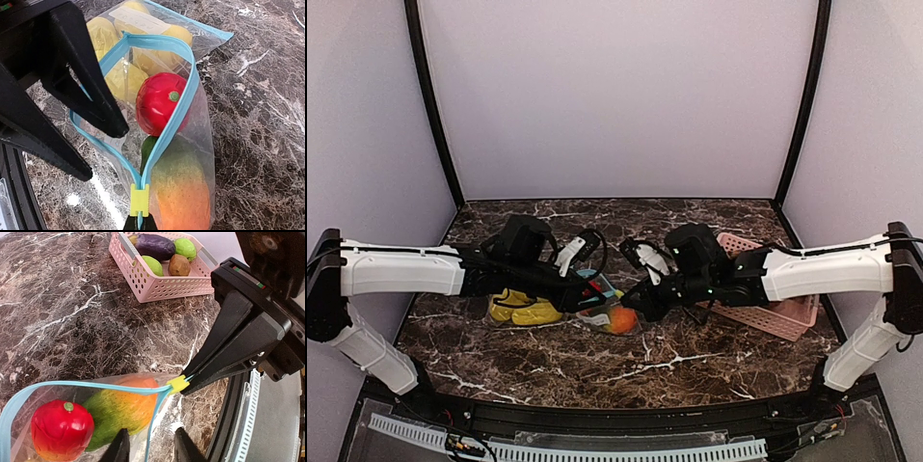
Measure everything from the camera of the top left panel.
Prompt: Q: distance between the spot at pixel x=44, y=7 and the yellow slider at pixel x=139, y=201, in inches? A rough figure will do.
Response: 4 in

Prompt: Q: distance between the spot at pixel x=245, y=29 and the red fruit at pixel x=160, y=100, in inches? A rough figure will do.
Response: 10 in

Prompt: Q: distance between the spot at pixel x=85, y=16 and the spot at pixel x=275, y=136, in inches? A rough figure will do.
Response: 18 in

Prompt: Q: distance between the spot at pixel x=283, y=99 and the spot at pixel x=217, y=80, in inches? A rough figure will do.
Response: 4 in

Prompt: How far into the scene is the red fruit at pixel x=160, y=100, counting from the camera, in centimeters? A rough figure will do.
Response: 14 cm

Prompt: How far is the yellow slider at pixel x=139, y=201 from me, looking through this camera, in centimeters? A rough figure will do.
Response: 8 cm

